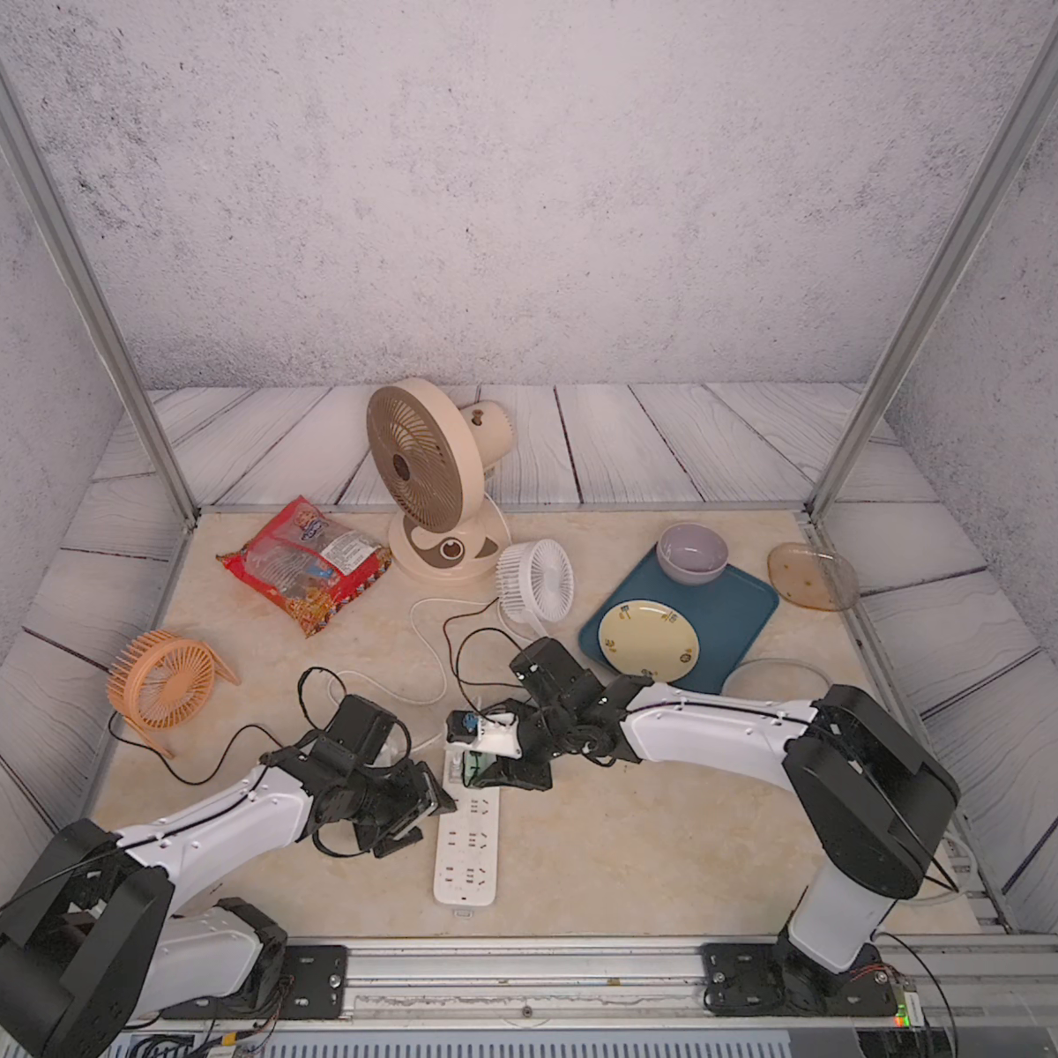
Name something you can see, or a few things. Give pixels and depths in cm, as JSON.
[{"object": "red snack bag", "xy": [309, 562], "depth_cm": 107.7}, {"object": "small orange fan", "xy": [155, 680], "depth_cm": 88.2}, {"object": "amber glass dish", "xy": [805, 575], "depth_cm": 113.8}, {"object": "lilac ceramic bowl", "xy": [688, 554], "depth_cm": 111.8}, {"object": "beige desk fan", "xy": [431, 458], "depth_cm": 93.3}, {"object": "small white fan", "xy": [535, 581], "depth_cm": 98.5}]
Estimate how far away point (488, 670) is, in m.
1.013
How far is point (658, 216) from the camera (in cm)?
88.4
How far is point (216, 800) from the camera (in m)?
0.549
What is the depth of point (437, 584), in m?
1.114
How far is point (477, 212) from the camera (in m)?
0.881
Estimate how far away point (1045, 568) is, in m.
0.788
